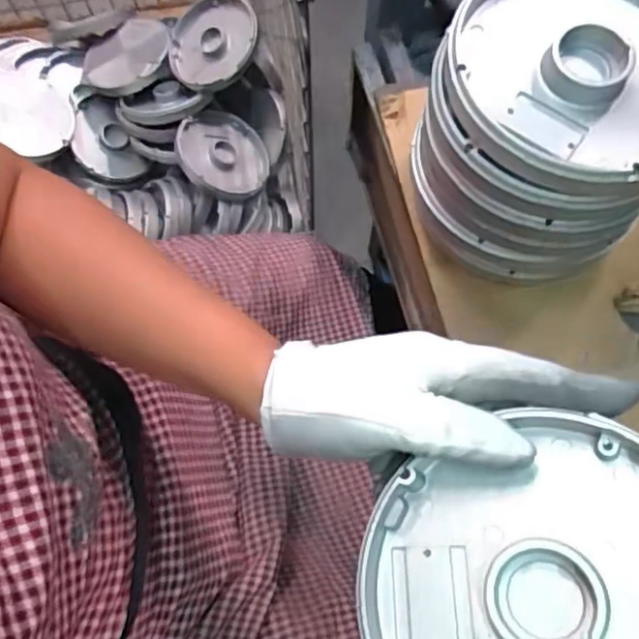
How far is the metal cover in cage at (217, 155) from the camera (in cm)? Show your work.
Edge pixels: (176, 155), (268, 155)
Real size: about 13.4 cm
Size in pixels = 268 - 176 = 92 px
Focal length: about 620 px
Distance from the camera = focal length * real size / size in pixels = 620 * 13.4 / 92 = 90.3 cm
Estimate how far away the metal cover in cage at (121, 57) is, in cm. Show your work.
Edge pixels: (83, 84), (165, 24)
Real size: about 15.0 cm
Size in pixels = sqrt((165 - 83)^2 + (84 - 24)^2) = 102 px
Distance from the camera = focal length * real size / size in pixels = 620 * 15.0 / 102 = 91.2 cm
